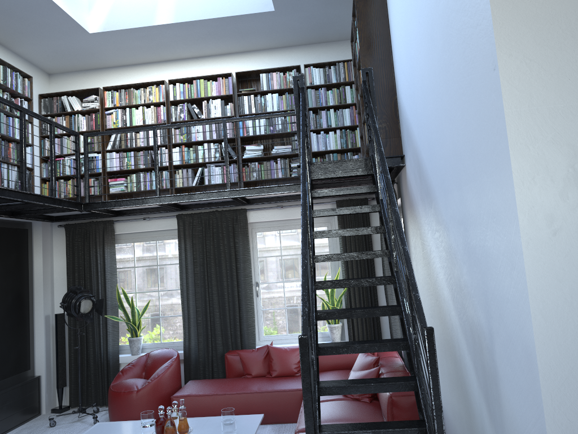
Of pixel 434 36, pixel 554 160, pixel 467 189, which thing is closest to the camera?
pixel 554 160

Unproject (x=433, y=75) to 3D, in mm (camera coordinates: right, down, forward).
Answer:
(856, -717, 2956)

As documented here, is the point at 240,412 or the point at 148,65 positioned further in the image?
the point at 148,65

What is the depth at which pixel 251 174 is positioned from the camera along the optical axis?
636 centimetres

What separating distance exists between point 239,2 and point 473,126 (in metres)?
4.28

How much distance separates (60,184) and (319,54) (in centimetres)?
384

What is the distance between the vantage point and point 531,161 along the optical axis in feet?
5.95

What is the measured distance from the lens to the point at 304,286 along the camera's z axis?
2.64m

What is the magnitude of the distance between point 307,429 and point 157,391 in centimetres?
385

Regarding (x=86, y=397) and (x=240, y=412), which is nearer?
(x=240, y=412)

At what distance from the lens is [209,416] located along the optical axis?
17.3 feet

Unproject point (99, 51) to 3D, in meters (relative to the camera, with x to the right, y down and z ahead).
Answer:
(-2.45, -1.88, 6.45)

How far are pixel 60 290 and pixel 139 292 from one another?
1.06m

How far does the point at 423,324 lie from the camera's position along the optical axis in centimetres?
236

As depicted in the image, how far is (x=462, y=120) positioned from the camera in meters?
2.42

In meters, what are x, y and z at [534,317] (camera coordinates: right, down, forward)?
(0.86, 0.42, 1.75)

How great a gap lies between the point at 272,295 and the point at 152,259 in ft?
5.64

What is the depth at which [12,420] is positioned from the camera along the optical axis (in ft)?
18.8

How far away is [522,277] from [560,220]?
24cm

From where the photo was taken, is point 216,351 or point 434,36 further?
point 216,351

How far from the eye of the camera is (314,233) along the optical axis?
12.1 feet

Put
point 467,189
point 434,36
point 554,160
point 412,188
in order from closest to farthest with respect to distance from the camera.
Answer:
point 554,160 → point 467,189 → point 434,36 → point 412,188

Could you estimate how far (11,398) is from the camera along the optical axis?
5753 millimetres
